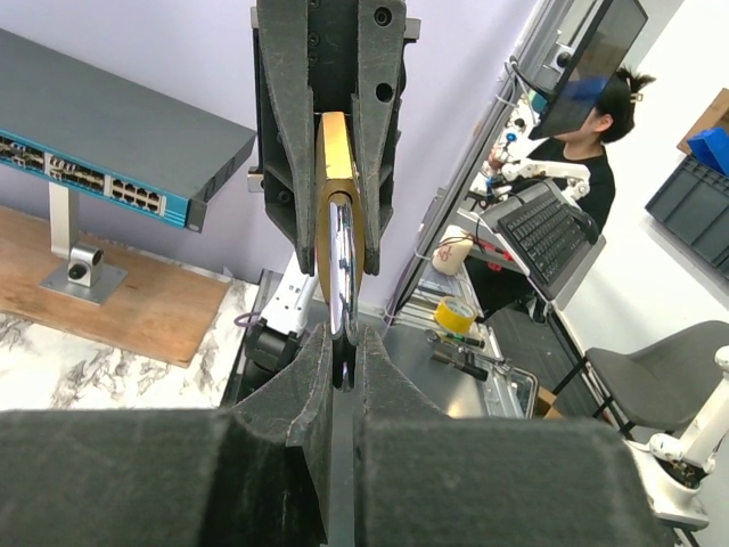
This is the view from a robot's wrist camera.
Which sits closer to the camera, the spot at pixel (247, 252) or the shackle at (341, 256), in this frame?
the shackle at (341, 256)
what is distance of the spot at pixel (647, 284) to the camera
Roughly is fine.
2.40 m
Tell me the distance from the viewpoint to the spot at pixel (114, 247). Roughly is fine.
0.85 m
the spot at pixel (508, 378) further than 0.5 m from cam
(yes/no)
yes
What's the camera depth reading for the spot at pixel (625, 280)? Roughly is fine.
2.56 m
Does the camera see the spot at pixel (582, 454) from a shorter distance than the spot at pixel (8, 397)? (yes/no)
yes
